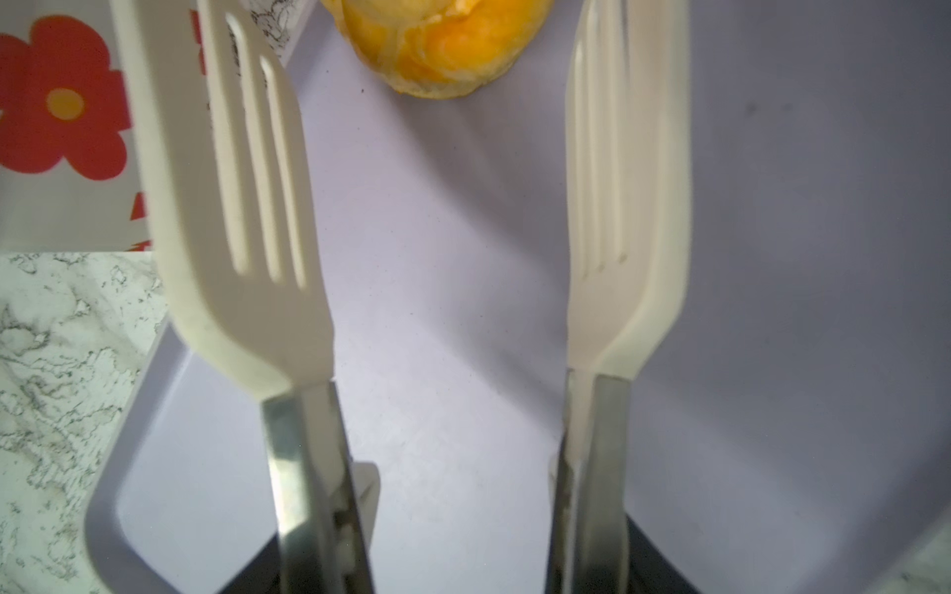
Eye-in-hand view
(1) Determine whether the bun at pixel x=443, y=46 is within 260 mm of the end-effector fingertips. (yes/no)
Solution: yes
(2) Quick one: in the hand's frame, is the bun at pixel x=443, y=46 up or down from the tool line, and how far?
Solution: up 103 mm
